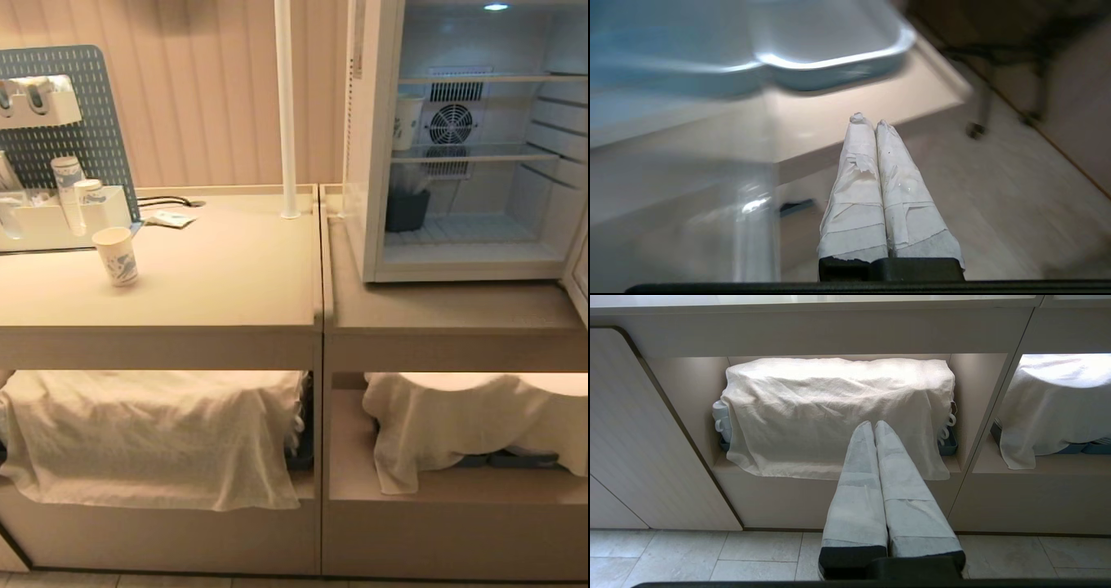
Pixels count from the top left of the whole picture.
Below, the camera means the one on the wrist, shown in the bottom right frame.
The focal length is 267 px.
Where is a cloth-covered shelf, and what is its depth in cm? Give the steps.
Pixel: (838, 417)
Edge pixels: (730, 418), (948, 419)
Span in the image = sqrt((948 - 730)^2 + (419 - 418)^2) = 218 px
Actual span: about 67.8 cm
Distance = focal length * actual span / span in the image = 267 * 67.8 / 218 = 83.0 cm
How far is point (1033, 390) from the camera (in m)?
0.776
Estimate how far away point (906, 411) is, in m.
0.789
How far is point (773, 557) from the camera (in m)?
1.065
